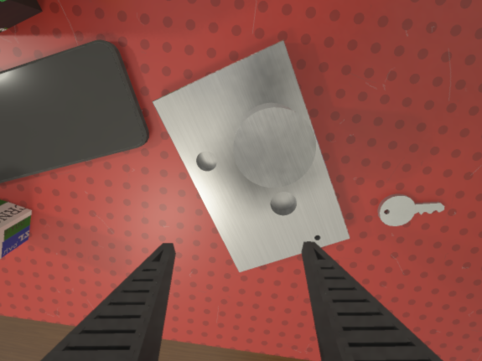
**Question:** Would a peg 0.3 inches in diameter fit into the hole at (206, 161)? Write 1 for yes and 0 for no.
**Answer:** 1

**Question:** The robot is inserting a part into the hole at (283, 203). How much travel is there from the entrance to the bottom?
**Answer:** ~0.3 inches

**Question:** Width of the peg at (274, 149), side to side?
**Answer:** ~1.7 inches

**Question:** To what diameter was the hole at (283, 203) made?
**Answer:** ~0.7 inches

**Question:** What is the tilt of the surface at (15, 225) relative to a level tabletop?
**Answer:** ~90 degrees

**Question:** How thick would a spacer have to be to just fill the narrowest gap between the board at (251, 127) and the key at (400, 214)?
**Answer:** ~1.0 inches

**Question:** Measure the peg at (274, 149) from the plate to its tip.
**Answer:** ~1.4 inches

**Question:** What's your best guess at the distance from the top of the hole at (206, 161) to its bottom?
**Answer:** ~0.2 inches

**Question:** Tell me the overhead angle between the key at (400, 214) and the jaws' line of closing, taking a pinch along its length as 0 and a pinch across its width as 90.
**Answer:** ~24 degrees

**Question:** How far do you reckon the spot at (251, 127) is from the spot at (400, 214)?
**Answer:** ~5.4 inches

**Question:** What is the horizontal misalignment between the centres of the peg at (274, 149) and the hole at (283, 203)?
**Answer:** ~1.9 inches

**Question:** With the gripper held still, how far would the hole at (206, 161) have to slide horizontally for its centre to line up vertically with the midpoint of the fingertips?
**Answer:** ~1.4 inches

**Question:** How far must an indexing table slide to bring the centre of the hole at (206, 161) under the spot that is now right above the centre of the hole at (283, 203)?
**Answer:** ~2.4 inches

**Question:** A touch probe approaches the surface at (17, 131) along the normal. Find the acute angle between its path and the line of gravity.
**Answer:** ~0 degrees

